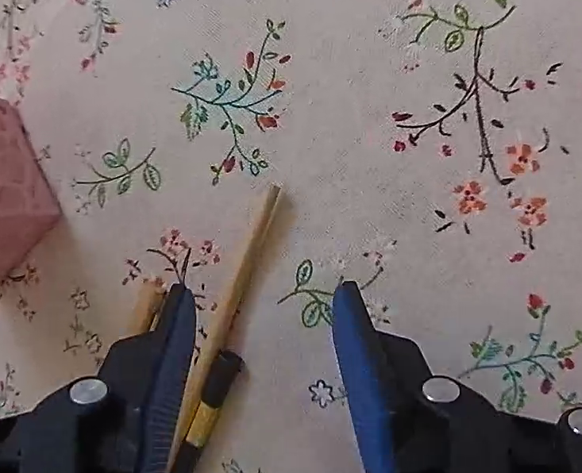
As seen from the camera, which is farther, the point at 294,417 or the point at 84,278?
the point at 84,278

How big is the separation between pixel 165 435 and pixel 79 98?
0.15m

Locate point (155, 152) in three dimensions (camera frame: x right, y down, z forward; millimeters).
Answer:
(-50, -30, 172)

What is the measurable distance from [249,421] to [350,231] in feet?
0.25

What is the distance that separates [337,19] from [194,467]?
0.17 m

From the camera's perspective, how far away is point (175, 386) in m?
0.10

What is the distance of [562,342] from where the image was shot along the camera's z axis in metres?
0.13

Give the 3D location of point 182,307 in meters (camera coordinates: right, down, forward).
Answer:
(-0.025, 0.017, 0.110)

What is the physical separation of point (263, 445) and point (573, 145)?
0.14m

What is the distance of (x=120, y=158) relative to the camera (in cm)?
17.7

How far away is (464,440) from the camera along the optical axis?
7.1cm

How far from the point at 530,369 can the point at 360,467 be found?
0.07 metres

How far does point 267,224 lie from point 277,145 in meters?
0.03

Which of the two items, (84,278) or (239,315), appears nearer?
(239,315)

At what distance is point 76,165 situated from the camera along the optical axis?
0.18m

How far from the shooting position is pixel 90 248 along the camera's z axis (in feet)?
0.61

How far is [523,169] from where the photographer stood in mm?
133

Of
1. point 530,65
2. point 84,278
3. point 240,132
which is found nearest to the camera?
point 530,65

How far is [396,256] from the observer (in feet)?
0.48

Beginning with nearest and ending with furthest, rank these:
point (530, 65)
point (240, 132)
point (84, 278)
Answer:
point (530, 65) < point (240, 132) < point (84, 278)

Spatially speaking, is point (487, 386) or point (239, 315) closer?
point (487, 386)

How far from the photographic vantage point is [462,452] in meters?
0.07

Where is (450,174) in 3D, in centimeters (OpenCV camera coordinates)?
(4.8, -1.8, 14.1)
